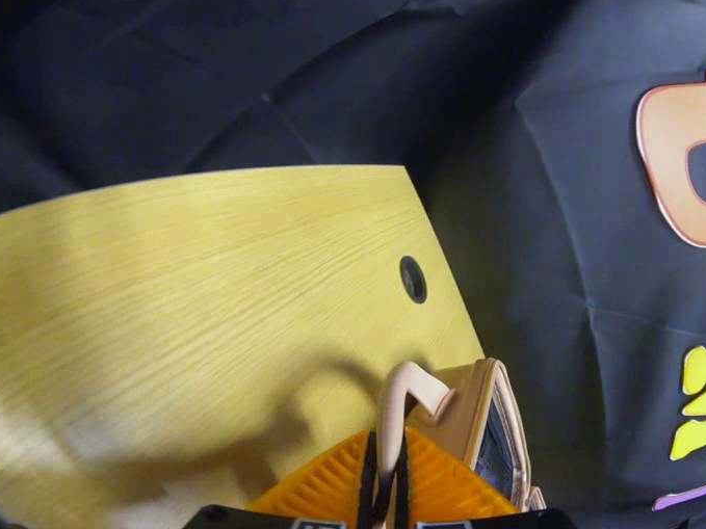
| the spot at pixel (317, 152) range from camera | 465 millimeters |
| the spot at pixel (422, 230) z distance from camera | 393 millimeters |
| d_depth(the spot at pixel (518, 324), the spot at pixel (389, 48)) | 69 millimeters |
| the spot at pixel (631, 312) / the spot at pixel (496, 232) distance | 231 millimeters |
